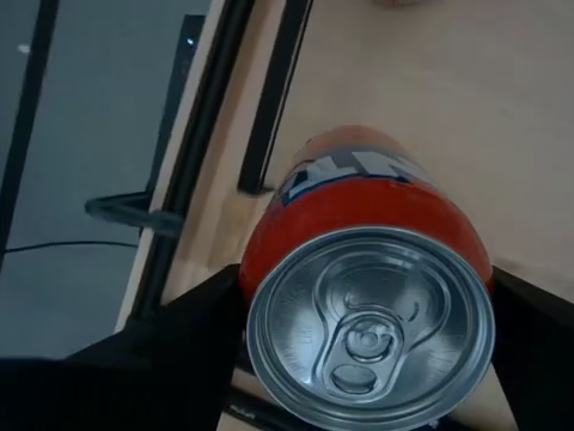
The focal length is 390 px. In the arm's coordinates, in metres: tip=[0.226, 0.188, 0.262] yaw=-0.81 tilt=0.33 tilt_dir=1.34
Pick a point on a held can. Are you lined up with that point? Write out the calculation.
Held can: pixel (368, 314)
Where the gripper would land: (361, 286)
Offset right in the picture ≈ 0.004 m
Offset up in the picture ≈ -0.002 m
Picture right, in the arm's axes = (cos(yaw), sin(yaw)) = (cos(-0.81), sin(-0.81)) = (0.689, -0.724)
Picture up, in the arm's axes = (-sin(yaw), cos(yaw)) = (0.724, 0.689)
Move = offset right · picture right + offset up · picture up = 0.004 · (0.689, -0.724) + (-0.002) · (0.724, 0.689) = (0.001, -0.004) m
Goal = tip + move = (0.226, 0.188) + (0.001, -0.004) = (0.227, 0.184) m
Length of the move = √(0.001² + (-0.004)²) = 0.004 m
Lined up (within 0.02 m)? 0.004 < 0.02, so yes
